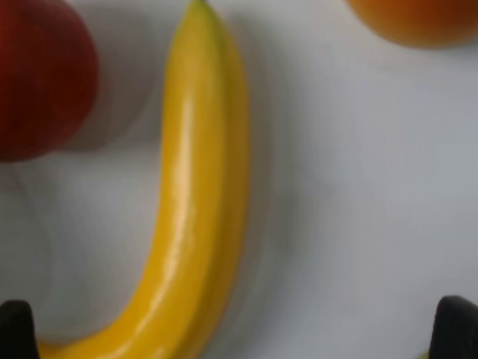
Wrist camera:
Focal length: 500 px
The fruit at (23, 70) stays where it is. Does the long yellow banana at (172, 314) need to move up or down in the image to get there?
(a) up
(b) down
Answer:
a
In the wrist camera image, does the long yellow banana at (172, 314) need to be moved right or left to be at the fruit at (23, 70)?
(a) left
(b) right
Answer:
a
